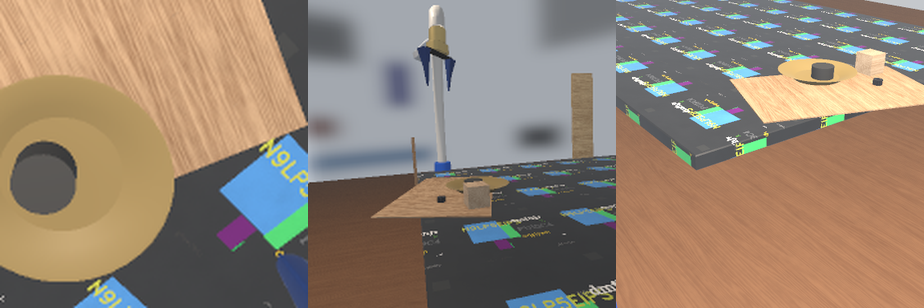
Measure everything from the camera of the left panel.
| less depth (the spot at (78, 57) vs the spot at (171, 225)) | The spot at (78, 57). |
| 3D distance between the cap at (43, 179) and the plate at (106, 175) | 6cm. |
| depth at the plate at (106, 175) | 46cm. |
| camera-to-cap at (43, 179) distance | 42cm. |
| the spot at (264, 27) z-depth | 43cm. |
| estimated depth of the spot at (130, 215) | 47cm. |
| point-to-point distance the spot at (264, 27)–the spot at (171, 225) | 19cm. |
